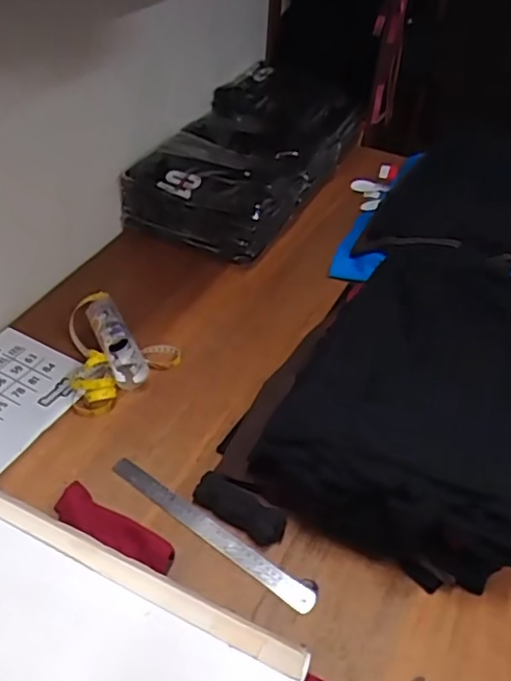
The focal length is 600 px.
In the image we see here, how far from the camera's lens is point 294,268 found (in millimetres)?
1202

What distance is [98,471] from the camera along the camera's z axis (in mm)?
837

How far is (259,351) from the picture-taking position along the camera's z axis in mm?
1027

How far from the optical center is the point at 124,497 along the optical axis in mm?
804

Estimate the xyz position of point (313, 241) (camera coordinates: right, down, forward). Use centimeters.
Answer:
(12.2, -20.8, 128.0)

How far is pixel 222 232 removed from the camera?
117.2 cm

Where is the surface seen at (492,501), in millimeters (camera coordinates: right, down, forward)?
(276, 187, 705)

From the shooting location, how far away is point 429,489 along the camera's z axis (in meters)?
0.711

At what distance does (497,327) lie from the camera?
3.247ft

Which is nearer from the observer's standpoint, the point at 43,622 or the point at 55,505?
the point at 43,622

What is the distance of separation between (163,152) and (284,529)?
0.800m

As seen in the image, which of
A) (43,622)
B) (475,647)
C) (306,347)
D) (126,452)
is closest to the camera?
(43,622)

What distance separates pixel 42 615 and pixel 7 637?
31 mm

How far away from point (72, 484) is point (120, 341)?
26.3 cm

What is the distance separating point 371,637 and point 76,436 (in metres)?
0.483

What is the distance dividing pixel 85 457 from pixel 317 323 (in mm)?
491

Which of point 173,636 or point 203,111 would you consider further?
point 203,111

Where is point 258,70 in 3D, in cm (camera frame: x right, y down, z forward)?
(0.7, -67.5, 153.8)

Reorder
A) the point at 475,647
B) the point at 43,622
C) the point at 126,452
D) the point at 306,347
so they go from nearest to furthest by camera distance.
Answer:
the point at 43,622 < the point at 475,647 < the point at 126,452 < the point at 306,347

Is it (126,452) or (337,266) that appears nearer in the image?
(126,452)

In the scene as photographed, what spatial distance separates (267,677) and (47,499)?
410 millimetres

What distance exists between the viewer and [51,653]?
1.645ft

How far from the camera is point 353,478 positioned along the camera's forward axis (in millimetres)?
713
